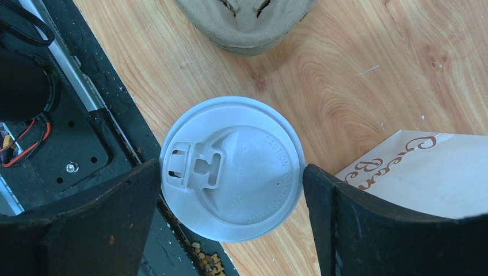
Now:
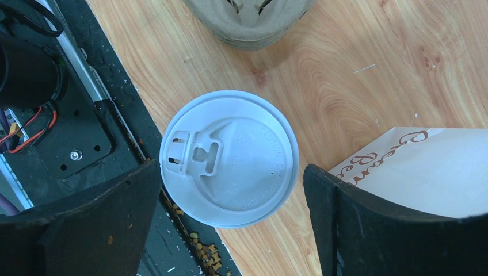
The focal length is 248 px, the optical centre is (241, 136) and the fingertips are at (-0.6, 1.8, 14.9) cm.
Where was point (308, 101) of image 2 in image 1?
[310, 105]
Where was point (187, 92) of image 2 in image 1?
[185, 100]
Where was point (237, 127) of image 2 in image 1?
[240, 137]
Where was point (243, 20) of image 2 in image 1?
[241, 25]
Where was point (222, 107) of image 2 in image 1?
[224, 116]
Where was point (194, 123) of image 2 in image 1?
[195, 133]
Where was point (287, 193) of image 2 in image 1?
[294, 204]
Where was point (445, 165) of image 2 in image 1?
[457, 177]
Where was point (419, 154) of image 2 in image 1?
[428, 163]
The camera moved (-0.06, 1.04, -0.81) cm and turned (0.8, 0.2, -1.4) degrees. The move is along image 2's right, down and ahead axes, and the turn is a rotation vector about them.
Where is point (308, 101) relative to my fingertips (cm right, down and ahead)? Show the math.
In image 1: (310, 105)
Lens distortion: small
Without the rotation = (310, 105) rotated by (-0.8, -0.2, 1.4) degrees = (310, 110)
Disparity in y = 110 - 101 = 9 px, too small to triangulate
Depth ≈ 24.8 cm
Right of the camera = (x - centre x) × depth / focal length = (308 - 241) × 24.8 / 248 = 6.7 cm
Down from the camera = (y - centre y) × depth / focal length = (101 - 136) × 24.8 / 248 = -3.5 cm
Offset = (right, down, depth) - fingertips = (6.7, -3.5, 24.8) - (-0.6, 1.8, 14.9) = (7.3, -5.3, 9.9) cm
Between the fingers? no
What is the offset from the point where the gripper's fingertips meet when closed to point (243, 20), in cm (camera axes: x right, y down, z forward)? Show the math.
In image 1: (241, 25)
Lens distortion: small
Without the rotation = (241, 25) rotated by (-0.8, -0.2, 1.4) degrees = (243, 29)
Disparity in y = 29 - 20 = 9 px, too small to triangulate
Depth ≈ 20.9 cm
Right of the camera = (x - centre x) × depth / focal length = (243 - 241) × 20.9 / 248 = 0.2 cm
Down from the camera = (y - centre y) × depth / focal length = (20 - 136) × 20.9 / 248 = -9.8 cm
Offset = (right, down, depth) - fingertips = (0.2, -9.8, 20.9) - (-0.6, 1.8, 14.9) = (0.8, -11.6, 6.0) cm
Between the fingers? no
